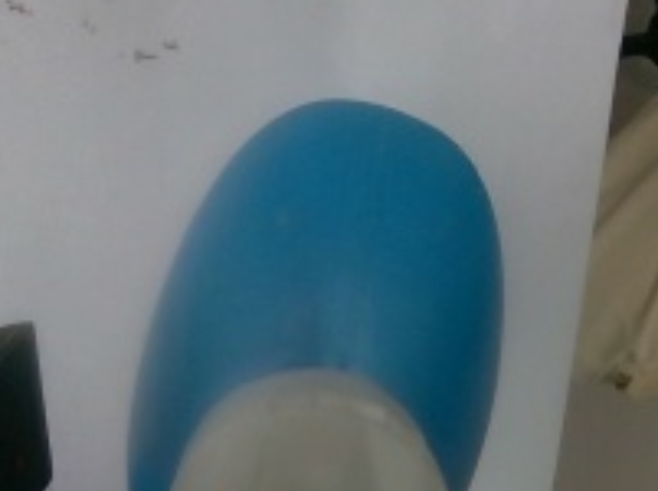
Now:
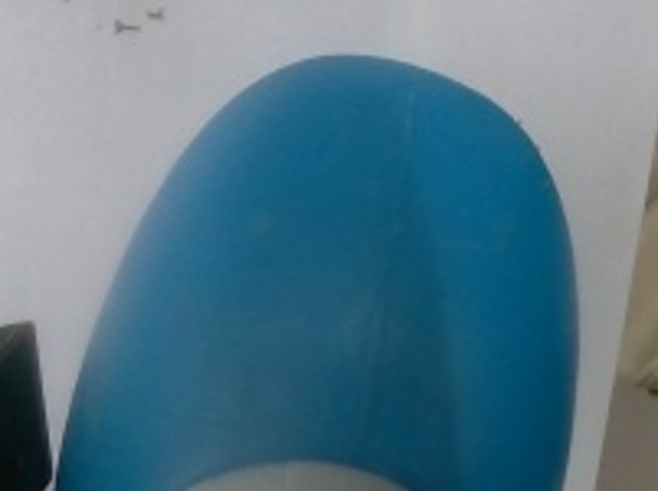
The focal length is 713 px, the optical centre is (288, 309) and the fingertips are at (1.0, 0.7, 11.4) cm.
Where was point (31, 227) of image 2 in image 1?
[56, 232]
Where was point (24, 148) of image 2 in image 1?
[52, 162]
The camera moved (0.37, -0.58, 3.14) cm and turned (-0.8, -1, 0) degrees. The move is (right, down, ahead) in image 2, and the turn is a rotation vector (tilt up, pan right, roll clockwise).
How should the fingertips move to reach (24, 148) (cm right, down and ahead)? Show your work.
Same point in image 1: (52, 162)
Lens distortion: small
Without the rotation = (52, 162) rotated by (0.8, 1, 0) degrees = (65, 152)
Parallax in x = 65 − 24 = 41 px
Pixels from centre = 65 − 288 = -223 px
Depth = (focal length × move right − pixels from centre × move ahead) / parallax = (713 × 0.37 − (-223) × 3.14) / 41 = (263.81 − (-700.22)) / 41 = 964.03 / 41 = 23.5 cm
Right of the camera = (x − centre x) × depth / focal length = (24 − 288) × 23.5 / 713 = -8.7 cm
Down from the camera = (y − centre y) × depth / focal length = (148 − 309) × 23.5 / 713 = -5.3 cm
Offset = (right, down, depth) − fingertips = (-8.7, -5.3, 23.5) − (1.0, 0.7, 11.4) = (-9.7, -6.0, 12.1) cm
Between the fingers? no
